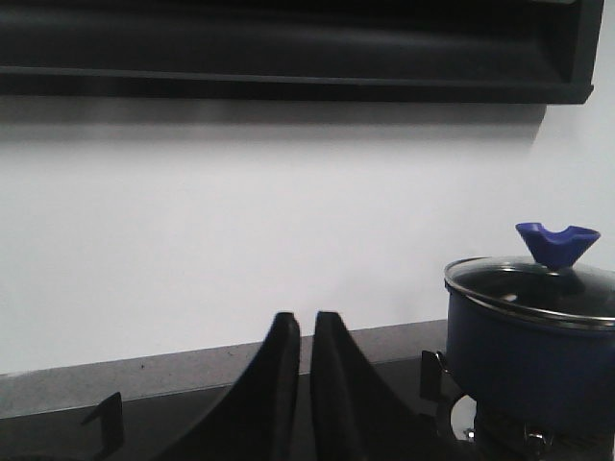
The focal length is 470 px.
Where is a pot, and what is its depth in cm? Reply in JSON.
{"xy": [530, 341], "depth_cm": 32.9}
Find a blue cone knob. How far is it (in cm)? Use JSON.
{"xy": [555, 250], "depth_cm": 36.6}
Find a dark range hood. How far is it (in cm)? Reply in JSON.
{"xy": [321, 50], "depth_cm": 53.4}
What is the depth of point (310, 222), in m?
0.61
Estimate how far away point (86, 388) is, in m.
0.52
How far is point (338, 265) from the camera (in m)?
0.63
